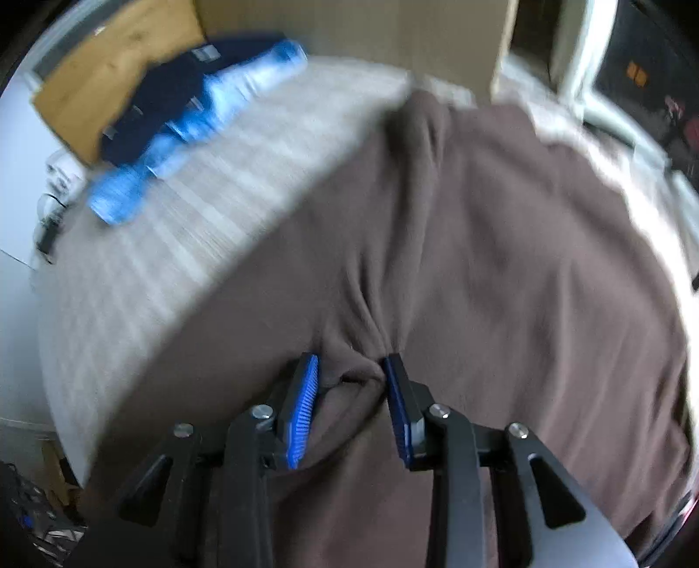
Find the distance between the brown garment at pixel (350,376) and the camera. Roughly is fine. Reply in plain English.
12 centimetres.
Find the distance between the spot at pixel (325,229) and the camera. Roughly is fine. Reply in plain English.
15 centimetres.
Find the distance between the spot at pixel (244,336) and the camera. Roughly is fine. Reply in plain English.
13 centimetres.
Find the distance between the spot at pixel (321,279) and the camera. Roughly is fine. Reply in plain English.
14 centimetres.
Find the distance between the spot at pixel (395,493) and the camera. Roughly is fine. Reply in plain English.
10 centimetres.
Find the distance between the spot at pixel (228,158) and the camera. Roughly is fine. Reply in plain English.
20 centimetres.
What is the true 3D distance from the spot at pixel (244,336) to the brown garment at pixel (350,376)? Roughly is fine. Reply in plain English.
Around 6 centimetres, point to point.
Less than 30 centimetres between the lens and the spot at pixel (317,217)? Return a boolean.
true
